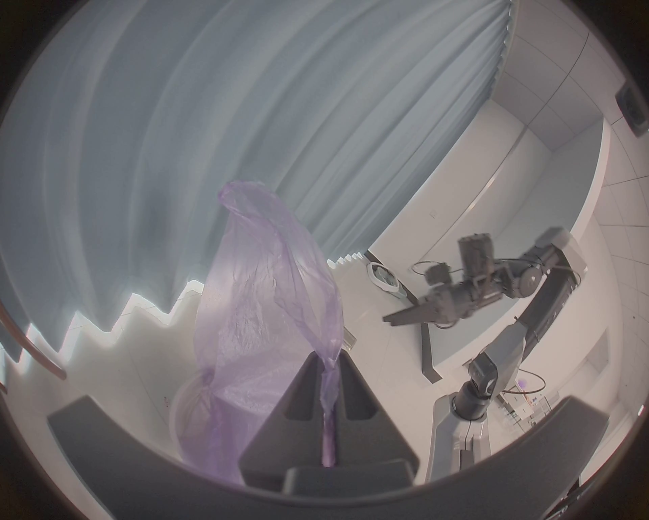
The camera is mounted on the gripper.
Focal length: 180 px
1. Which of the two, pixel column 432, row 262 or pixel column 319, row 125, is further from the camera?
pixel column 432, row 262
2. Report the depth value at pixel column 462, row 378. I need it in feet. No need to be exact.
4
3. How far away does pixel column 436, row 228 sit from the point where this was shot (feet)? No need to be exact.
6
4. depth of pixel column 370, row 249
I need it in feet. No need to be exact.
7
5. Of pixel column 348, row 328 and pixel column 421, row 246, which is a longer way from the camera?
pixel column 421, row 246
